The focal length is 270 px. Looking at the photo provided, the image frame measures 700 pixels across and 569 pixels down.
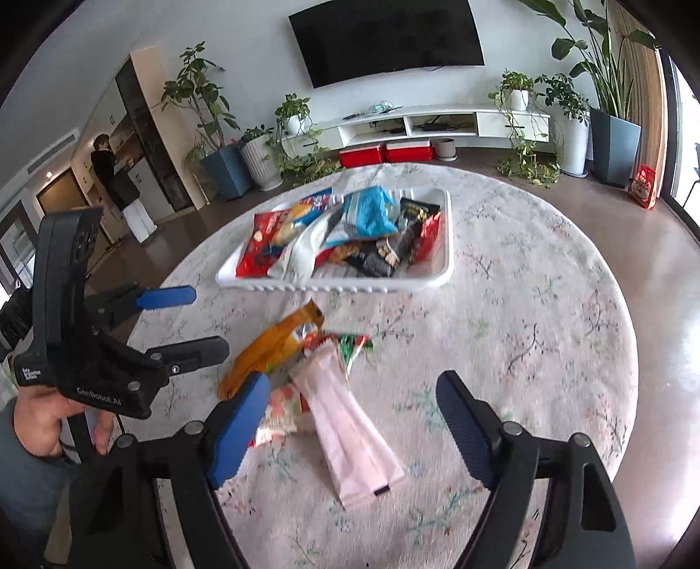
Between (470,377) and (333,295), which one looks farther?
(333,295)

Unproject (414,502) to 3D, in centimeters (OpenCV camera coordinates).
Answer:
(3.8, 11.9, 12.6)

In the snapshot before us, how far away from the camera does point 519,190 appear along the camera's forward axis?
337 millimetres

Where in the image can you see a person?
(118,188)

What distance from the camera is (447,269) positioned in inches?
8.36

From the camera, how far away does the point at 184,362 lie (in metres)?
0.14

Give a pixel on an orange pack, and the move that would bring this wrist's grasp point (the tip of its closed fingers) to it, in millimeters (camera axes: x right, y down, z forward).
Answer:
(267,346), offset (-67, -4, 73)

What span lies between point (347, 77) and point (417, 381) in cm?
224.4

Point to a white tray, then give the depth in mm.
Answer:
(442,280), 210 mm

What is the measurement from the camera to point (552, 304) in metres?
0.19

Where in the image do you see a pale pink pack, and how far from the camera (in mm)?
(350, 425), 151 mm

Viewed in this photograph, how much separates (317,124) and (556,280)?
2247 mm

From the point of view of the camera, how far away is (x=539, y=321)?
0.612ft

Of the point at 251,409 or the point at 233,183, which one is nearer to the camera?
the point at 251,409

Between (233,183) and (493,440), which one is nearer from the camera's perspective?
(493,440)

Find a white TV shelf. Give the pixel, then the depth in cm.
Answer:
(416, 123), 165.0 cm

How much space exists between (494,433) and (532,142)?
1.92 metres

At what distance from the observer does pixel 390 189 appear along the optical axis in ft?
1.40

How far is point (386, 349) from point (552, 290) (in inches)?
6.74

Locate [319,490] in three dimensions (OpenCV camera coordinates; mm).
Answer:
(-21, 122, 144)

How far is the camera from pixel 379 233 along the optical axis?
262 millimetres

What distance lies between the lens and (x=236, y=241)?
44.2cm
